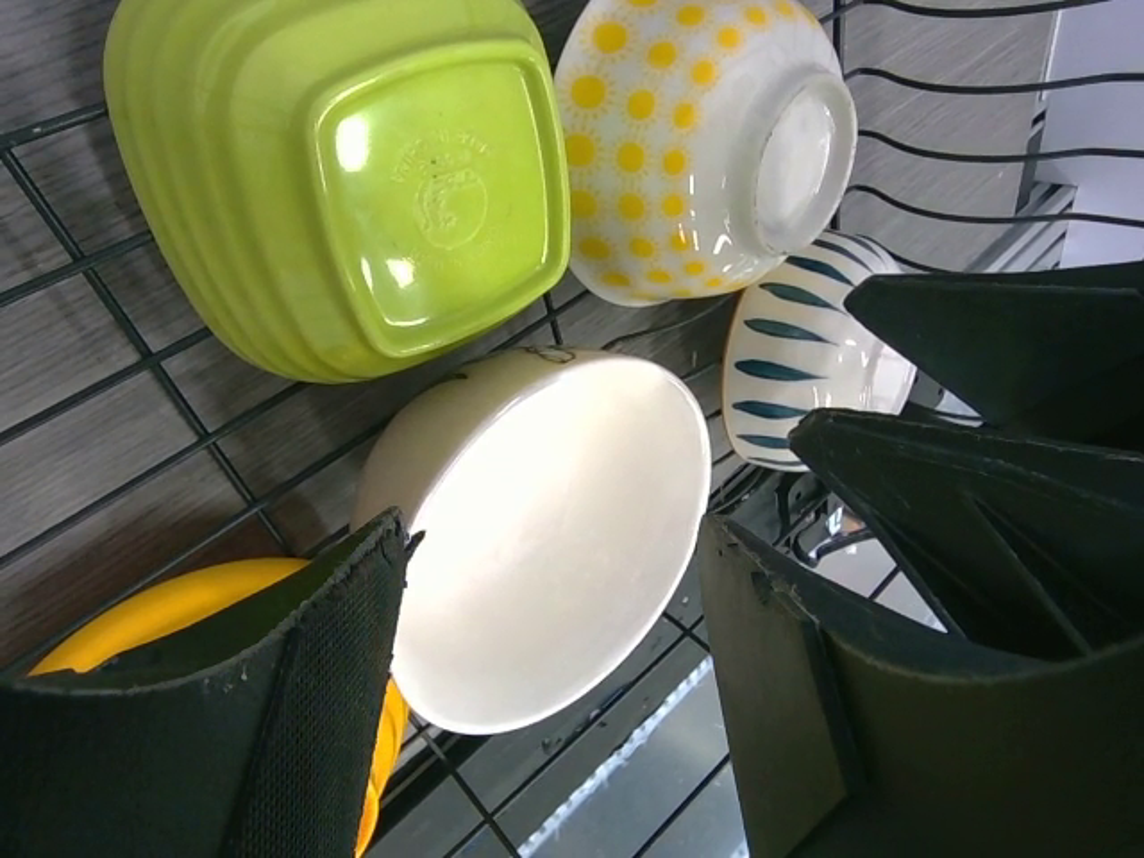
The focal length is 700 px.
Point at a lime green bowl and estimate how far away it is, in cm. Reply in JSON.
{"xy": [347, 170], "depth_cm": 13.3}
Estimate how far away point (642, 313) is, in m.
0.31
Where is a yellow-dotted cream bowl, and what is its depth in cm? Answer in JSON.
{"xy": [708, 111], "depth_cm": 19.4}
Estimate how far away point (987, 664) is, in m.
0.06
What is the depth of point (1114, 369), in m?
0.18
